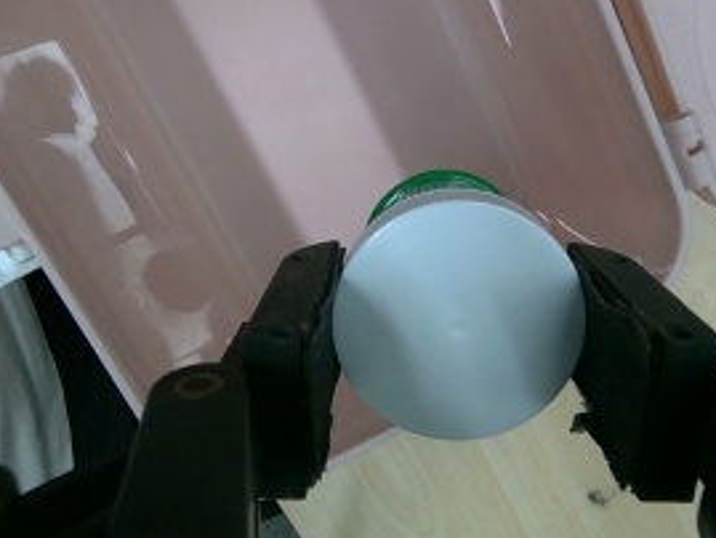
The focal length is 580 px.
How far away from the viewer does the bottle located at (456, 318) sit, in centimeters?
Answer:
8.3
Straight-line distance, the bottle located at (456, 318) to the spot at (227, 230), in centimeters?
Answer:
20.7
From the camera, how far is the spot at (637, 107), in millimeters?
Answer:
143
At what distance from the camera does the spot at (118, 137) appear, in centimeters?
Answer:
26.4
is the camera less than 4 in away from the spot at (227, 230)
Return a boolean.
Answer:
False
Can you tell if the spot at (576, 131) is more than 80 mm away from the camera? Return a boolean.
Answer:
True
